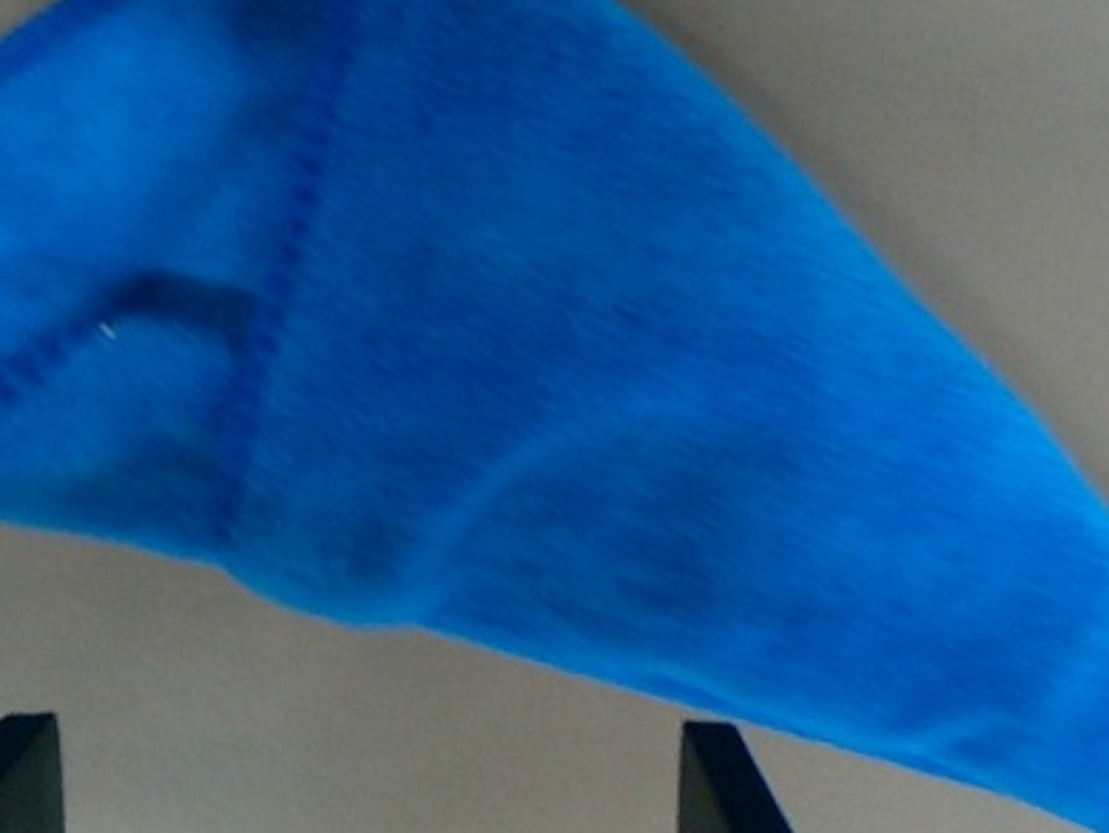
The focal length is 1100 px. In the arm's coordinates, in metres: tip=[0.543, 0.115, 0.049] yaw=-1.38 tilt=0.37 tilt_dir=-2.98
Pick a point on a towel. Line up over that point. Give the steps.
Towel: pixel (336, 265)
Going straight down, the gripper lands at: (392, 590)
Offset right in the picture: about -0.008 m
Offset up in the picture: about 0.061 m
Picture right, in the arm's axes = (cos(yaw), sin(yaw)) = (cos(-1.38), sin(-1.38)) = (0.190, -0.982)
Picture up, in the arm's axes = (-sin(yaw), cos(yaw)) = (0.982, 0.190)
Move = offset right * picture right + offset up * picture up = -0.008 * (0.190, -0.982) + 0.061 * (0.982, 0.190) = (0.058, 0.019) m
New position = tip + move = (0.543, 0.115) + (0.058, 0.019) = (0.601, 0.134) m
Length of the move = sqrt(0.058^2 + 0.019^2) = 0.061 m
Lined up before the move (within 0.02 m)? 0.061 >= 0.02, so no
